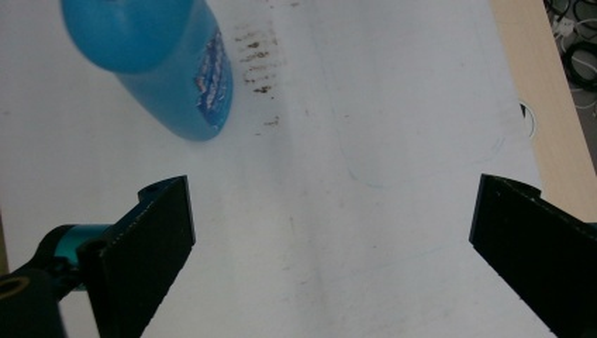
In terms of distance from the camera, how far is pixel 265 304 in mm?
272

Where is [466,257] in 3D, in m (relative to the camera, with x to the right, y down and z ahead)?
(0.166, 0.087, 0.299)

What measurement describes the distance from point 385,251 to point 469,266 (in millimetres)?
88

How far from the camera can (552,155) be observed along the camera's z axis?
345 millimetres

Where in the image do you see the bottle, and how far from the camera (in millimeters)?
(161, 64), 135 millimeters

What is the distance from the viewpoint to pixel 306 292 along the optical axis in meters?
0.277

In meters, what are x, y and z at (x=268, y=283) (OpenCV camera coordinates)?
(-0.027, 0.103, 0.274)

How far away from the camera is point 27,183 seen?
26.0 centimetres

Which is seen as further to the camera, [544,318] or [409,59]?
[409,59]

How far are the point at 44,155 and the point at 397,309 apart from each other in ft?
1.134

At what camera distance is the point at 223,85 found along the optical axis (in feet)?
0.777

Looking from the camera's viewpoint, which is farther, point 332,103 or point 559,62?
point 559,62

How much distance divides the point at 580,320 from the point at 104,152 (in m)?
0.312

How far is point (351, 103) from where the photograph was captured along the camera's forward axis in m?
0.301

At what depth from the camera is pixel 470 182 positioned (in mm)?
308

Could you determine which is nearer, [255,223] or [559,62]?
[255,223]

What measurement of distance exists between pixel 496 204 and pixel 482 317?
277 mm

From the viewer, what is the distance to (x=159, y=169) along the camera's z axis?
0.898ft
